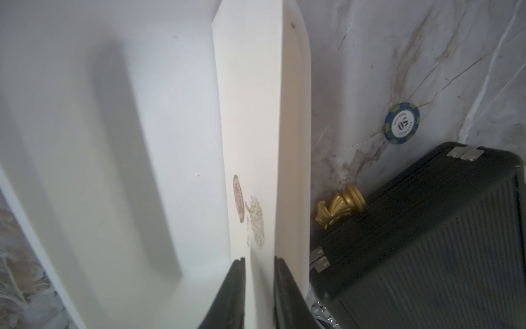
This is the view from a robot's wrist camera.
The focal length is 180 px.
Query: If the gripper's fingertips can travel only 20 cm, is the gold chess knight within reach?
(A) Yes
(B) No
Result: A
Query: To head to the gold chess knight, should the blue poker chip move down or up in the image?
(A) up
(B) down
Result: B
Query: Give the horizontal direction the blue poker chip has to move in to be centred in the image.
(A) right
(B) left
Result: B
